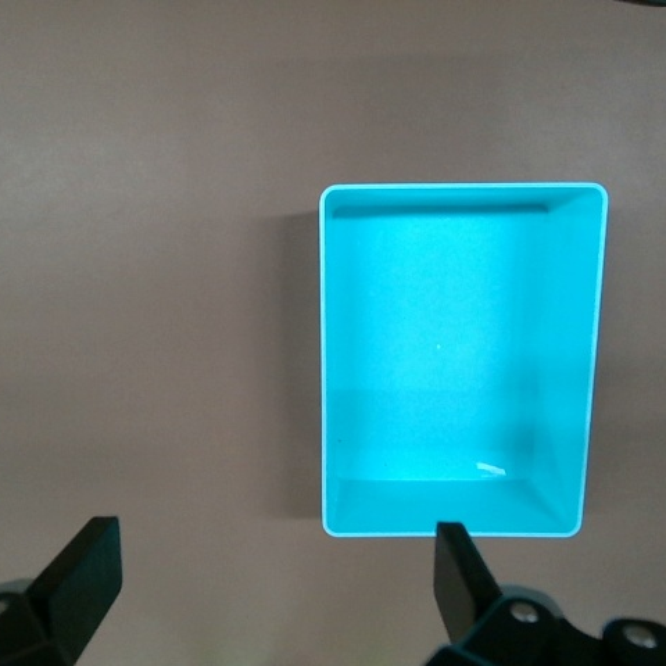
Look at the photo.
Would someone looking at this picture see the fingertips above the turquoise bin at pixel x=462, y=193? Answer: no
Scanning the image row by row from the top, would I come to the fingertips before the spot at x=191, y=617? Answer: yes
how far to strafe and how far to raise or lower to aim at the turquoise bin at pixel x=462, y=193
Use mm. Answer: right by 137 mm, then up by 146 mm
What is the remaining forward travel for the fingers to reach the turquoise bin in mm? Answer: around 312 mm
